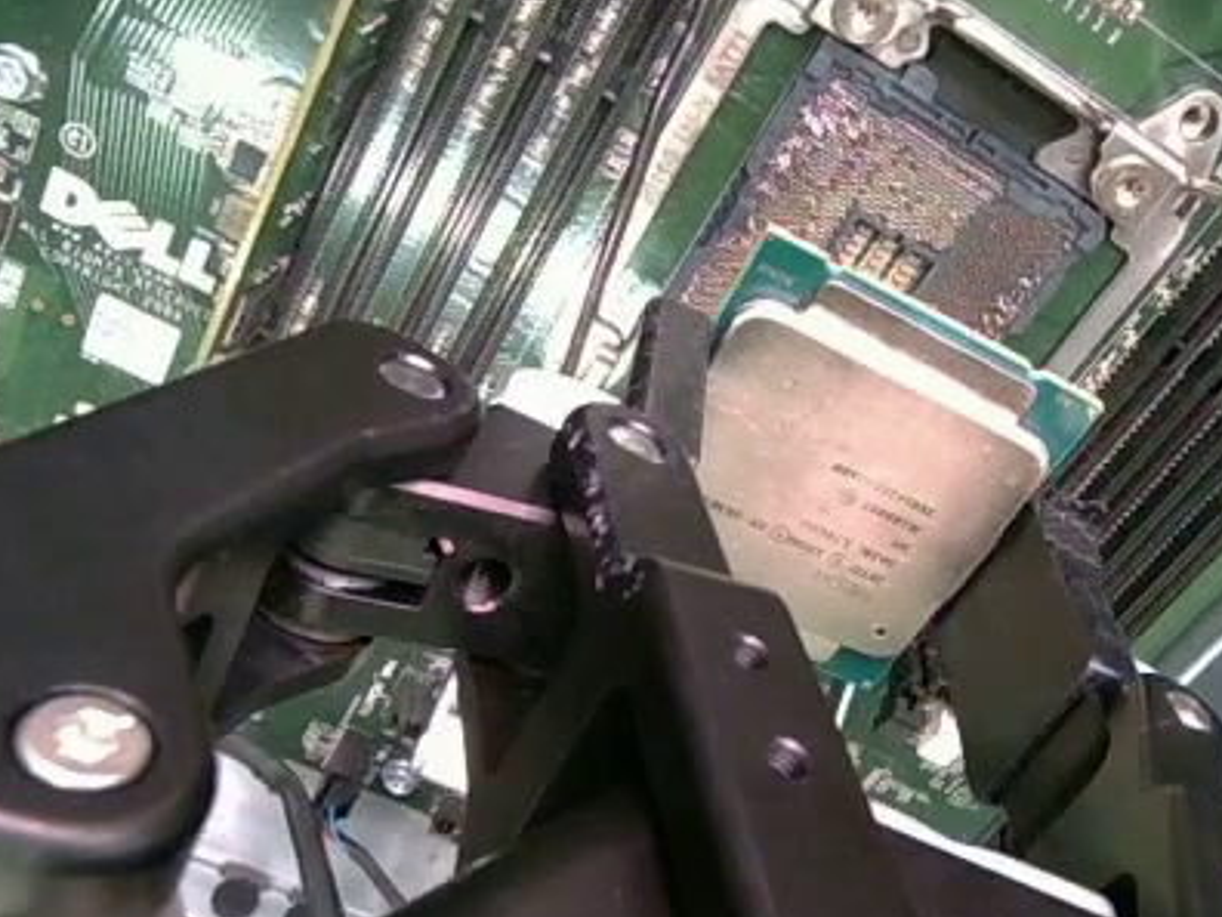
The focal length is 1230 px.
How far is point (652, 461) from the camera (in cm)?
11.0
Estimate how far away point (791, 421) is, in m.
0.14
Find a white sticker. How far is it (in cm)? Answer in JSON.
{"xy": [128, 338], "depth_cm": 19.4}
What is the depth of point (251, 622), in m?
0.10
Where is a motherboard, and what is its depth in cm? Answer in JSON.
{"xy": [476, 75], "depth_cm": 17.1}
